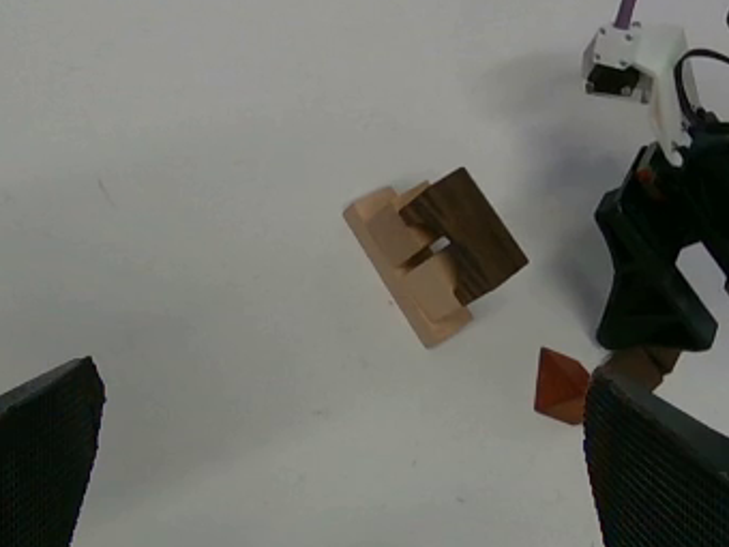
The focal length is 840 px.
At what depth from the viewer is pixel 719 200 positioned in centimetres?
43.8

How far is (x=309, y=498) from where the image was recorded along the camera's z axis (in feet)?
1.338

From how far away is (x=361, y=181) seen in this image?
48.8cm

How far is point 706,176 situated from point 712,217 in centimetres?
2.2

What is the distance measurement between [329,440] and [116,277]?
13.2cm

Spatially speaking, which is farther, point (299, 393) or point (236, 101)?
point (236, 101)

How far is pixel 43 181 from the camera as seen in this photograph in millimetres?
403

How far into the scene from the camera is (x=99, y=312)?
39.4 cm

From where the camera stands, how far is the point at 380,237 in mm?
457

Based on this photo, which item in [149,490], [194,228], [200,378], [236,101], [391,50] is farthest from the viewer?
[391,50]

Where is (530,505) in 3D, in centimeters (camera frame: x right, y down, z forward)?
(9.2, 12.8, 46.3)

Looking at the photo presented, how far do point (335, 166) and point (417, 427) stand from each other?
0.508ft

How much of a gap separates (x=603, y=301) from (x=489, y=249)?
0.160 meters

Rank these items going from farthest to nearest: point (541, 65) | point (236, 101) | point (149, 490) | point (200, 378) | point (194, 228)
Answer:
point (541, 65) > point (236, 101) > point (194, 228) > point (200, 378) > point (149, 490)

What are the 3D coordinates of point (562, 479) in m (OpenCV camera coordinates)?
(0.114, 0.118, 0.479)

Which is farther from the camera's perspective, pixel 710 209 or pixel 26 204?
pixel 710 209

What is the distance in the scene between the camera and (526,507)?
461mm

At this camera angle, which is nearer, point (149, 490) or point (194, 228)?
point (149, 490)

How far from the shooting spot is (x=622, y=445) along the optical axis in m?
0.125

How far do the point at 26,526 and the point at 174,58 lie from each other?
14.88 inches

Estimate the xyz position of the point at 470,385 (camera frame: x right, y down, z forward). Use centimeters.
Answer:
(6.0, 6.3, 47.3)

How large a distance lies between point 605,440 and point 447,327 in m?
0.329

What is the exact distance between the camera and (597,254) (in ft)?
1.820
